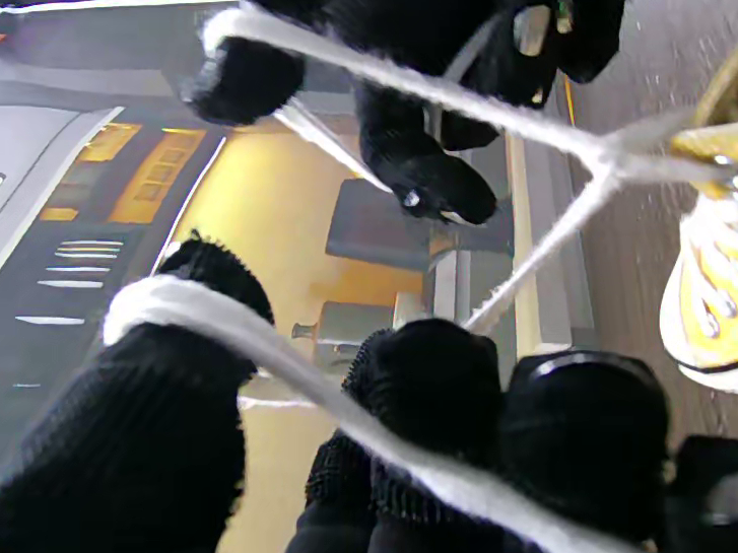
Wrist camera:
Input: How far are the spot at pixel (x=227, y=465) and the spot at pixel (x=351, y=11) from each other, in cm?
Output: 14.6 cm
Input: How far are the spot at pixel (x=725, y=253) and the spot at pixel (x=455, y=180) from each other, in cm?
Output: 8.5 cm
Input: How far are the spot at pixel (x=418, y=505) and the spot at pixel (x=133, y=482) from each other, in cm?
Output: 4.0 cm
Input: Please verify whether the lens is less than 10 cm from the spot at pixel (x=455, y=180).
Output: no
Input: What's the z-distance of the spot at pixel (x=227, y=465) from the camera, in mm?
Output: 71 mm
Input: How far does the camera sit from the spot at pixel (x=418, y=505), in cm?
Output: 8.2 cm
